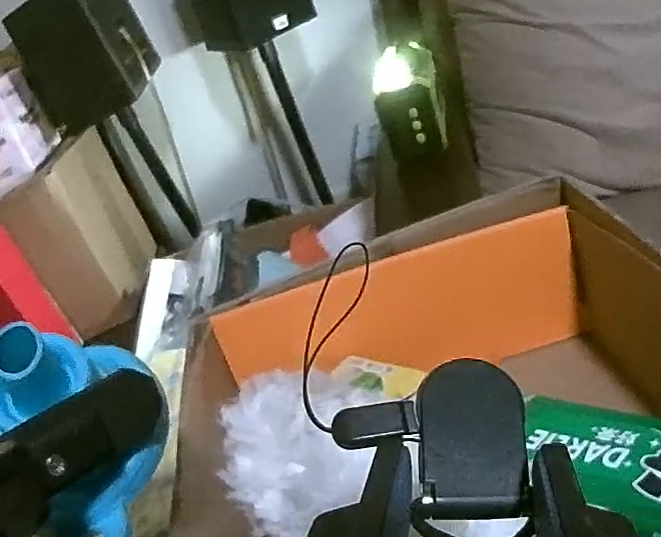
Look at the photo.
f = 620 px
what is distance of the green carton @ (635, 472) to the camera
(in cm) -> Maybe 22.3 centimetres.
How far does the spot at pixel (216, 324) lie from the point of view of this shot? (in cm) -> Depth: 36.4 centimetres.
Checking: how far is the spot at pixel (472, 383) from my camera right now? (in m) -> It's roughly 0.129 metres from the lens.
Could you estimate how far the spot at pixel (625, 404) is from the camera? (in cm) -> The camera is 32.0 centimetres from the spot at pixel (625, 404).
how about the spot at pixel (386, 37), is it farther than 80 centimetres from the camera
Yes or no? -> yes
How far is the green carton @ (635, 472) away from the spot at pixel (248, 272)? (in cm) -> roughly 62.0 centimetres
